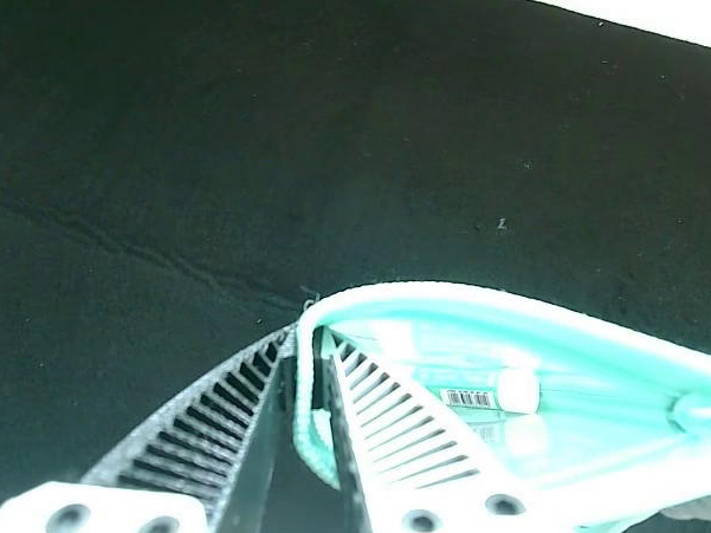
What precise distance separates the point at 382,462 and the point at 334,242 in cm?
22.8

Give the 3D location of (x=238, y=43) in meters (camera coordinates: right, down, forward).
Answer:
(-0.078, -0.148, 0.356)

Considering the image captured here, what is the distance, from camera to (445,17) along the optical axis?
1.178 feet

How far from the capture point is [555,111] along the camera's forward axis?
33.7cm

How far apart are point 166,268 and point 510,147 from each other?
8.63 inches

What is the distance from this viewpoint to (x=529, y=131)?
1.093 ft

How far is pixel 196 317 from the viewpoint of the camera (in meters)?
0.301

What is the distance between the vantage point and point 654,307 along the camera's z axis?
0.980ft

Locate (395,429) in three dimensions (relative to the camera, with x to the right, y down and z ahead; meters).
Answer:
(0.007, 0.030, 0.098)

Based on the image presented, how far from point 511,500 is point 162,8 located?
38.6cm

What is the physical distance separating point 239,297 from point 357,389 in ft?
0.676

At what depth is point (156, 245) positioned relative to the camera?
1.031 ft

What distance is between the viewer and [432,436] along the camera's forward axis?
9.5 cm

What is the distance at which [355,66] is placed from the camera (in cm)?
34.9

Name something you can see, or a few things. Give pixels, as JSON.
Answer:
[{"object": "pouch", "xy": [542, 357]}]
